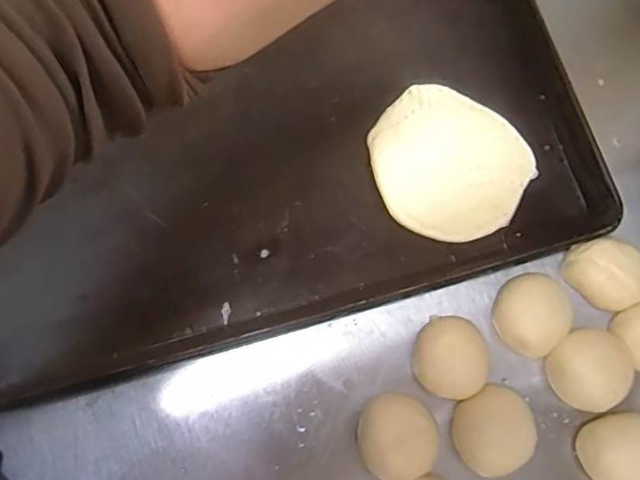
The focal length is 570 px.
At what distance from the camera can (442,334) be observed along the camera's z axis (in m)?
0.45

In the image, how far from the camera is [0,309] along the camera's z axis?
1.508ft

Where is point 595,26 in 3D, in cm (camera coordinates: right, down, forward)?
(29.9, -23.2, 63.7)

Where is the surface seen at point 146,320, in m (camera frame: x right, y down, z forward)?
(-0.144, 0.067, 0.466)

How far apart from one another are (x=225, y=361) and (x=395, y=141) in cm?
24.5

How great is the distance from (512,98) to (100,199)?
394mm

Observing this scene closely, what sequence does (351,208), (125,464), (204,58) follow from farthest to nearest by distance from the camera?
(351,208) → (125,464) → (204,58)

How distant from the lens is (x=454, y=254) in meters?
0.50

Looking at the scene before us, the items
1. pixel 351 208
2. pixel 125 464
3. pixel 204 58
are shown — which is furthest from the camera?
pixel 351 208

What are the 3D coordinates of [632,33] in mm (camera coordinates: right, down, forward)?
(327, -216, 615)

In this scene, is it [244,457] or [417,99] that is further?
[417,99]

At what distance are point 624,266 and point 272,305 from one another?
28.9 centimetres

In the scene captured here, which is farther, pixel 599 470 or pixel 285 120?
pixel 285 120

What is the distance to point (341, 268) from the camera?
48.8cm

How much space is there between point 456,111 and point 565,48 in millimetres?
223

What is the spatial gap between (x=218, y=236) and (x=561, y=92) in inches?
13.41

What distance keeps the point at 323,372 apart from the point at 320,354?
15 mm

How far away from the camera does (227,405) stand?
457mm

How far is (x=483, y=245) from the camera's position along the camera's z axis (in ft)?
1.65

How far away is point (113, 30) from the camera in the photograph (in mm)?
220

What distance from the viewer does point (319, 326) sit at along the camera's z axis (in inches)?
18.84

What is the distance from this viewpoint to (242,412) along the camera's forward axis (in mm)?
455

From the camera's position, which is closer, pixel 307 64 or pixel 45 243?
pixel 45 243
